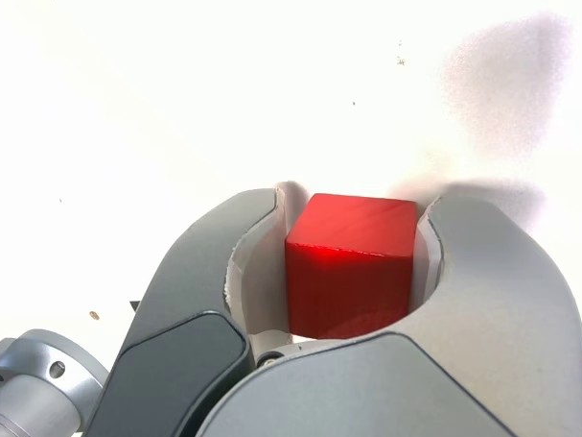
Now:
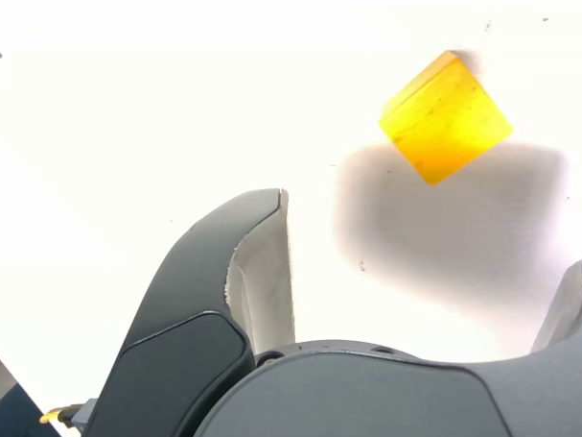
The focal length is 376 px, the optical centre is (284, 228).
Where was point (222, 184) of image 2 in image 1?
out of view
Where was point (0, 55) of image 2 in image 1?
out of view
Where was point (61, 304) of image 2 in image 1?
out of view
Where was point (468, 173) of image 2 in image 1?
out of view
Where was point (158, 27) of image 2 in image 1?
out of view
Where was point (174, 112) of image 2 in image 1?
out of view
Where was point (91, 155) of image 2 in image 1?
out of view
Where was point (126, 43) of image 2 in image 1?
out of view
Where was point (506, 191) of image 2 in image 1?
out of view
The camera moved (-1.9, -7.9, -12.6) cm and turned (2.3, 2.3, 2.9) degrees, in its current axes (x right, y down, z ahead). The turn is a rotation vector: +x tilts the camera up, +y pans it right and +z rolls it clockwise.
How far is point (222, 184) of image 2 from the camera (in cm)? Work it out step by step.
In image 1: out of view, so can't triangulate
Depth ~ 24.9 cm
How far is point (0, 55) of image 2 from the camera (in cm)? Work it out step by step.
In image 1: out of view, so can't triangulate
Depth ~ 25.0 cm
